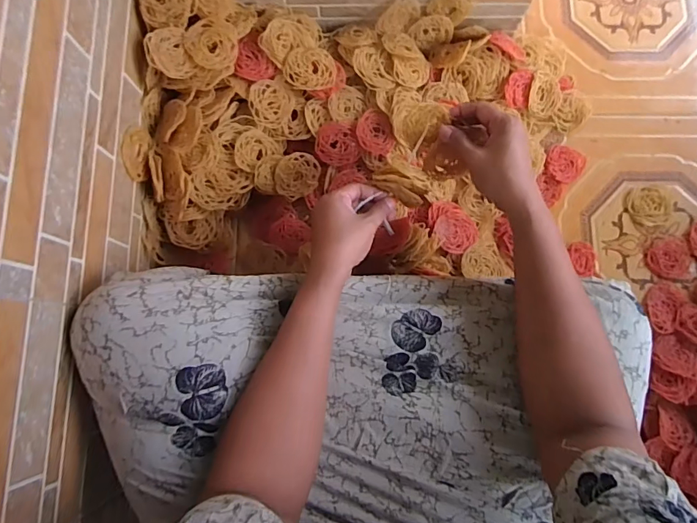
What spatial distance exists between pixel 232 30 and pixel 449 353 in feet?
1.509

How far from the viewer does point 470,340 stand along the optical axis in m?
0.481

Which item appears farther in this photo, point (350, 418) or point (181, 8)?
point (181, 8)

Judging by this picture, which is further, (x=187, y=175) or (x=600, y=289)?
(x=187, y=175)

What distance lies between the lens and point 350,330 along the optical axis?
48.6 cm

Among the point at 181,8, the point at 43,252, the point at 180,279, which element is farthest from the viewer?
the point at 181,8

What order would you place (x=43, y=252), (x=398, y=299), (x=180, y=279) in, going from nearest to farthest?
(x=43, y=252) < (x=180, y=279) < (x=398, y=299)

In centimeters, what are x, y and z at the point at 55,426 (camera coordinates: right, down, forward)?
(-26.0, 14.7, 42.0)

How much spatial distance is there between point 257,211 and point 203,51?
211mm

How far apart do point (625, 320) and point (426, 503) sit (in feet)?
0.884

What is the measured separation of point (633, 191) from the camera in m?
0.651

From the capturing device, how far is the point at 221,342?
16.92 inches

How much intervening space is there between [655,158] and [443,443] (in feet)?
1.754

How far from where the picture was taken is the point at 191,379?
40.6 centimetres

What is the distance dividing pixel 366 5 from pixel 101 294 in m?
0.484

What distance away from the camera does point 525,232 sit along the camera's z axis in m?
0.439

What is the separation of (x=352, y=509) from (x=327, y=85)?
486 mm

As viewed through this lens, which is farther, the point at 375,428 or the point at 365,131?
the point at 365,131

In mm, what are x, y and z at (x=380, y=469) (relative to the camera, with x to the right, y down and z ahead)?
(32, 202, 447)

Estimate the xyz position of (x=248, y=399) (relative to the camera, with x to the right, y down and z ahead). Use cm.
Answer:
(-8.7, 12.1, 40.7)

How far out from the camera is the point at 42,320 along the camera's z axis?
40.2 centimetres

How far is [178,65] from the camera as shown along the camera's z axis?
566mm

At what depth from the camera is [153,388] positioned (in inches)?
15.57
